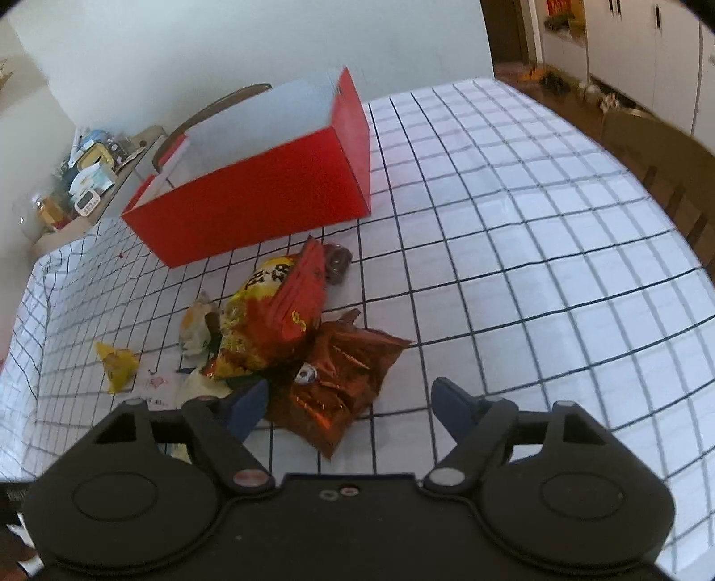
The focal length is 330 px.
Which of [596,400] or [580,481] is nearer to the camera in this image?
[580,481]

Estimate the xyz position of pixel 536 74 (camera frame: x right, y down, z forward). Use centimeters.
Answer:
(142.5, -176.6, 180.6)

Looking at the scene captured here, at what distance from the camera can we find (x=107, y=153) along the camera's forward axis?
863mm

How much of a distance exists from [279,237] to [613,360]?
1.082 feet

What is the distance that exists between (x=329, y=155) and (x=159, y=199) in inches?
7.23

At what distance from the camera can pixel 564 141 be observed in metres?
0.300

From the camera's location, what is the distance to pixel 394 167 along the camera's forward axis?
0.357 metres

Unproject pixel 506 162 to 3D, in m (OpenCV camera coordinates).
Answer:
(0.167, -0.152, 0.306)

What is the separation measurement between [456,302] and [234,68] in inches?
45.21

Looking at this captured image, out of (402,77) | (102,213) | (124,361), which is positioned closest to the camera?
(124,361)

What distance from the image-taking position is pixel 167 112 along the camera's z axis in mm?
961

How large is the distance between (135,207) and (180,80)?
0.933m

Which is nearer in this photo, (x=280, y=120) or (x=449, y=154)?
(x=449, y=154)

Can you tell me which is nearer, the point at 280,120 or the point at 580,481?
the point at 580,481

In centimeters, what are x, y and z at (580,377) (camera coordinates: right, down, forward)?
(14.6, 4.7, 17.1)

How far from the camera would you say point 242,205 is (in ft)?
1.003

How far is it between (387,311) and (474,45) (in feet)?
3.946

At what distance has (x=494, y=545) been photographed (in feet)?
0.125

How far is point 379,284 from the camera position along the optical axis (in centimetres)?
26.9

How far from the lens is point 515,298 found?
22.0 centimetres

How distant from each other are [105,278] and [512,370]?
618 mm

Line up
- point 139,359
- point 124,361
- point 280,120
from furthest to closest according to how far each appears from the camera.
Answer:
point 280,120, point 139,359, point 124,361

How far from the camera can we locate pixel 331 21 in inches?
31.25
